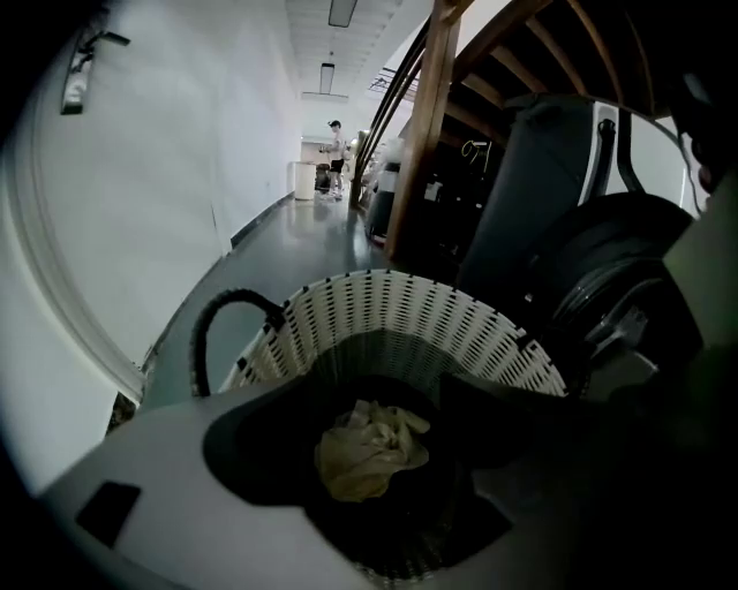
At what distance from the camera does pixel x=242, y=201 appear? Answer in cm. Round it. Estimated at 115 cm.
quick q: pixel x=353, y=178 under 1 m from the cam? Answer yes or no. No.
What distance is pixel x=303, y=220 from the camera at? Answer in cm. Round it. Looks like 186 cm.
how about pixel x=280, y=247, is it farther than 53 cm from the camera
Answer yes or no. Yes.
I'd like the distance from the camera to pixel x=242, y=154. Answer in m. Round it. 0.97 m from the camera.
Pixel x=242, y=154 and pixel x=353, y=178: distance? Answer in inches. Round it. roughly 72 in
